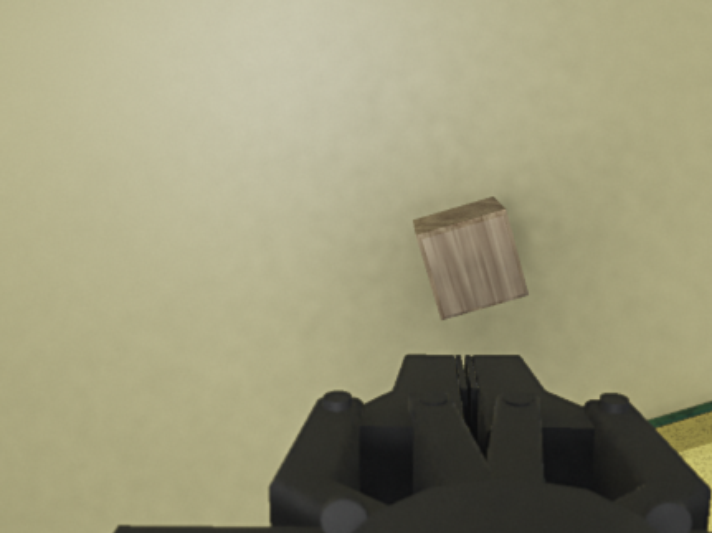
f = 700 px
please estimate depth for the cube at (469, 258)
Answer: around 21.0 centimeters
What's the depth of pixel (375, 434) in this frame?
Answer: around 10.8 centimeters
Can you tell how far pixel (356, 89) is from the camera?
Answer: around 22.7 centimeters
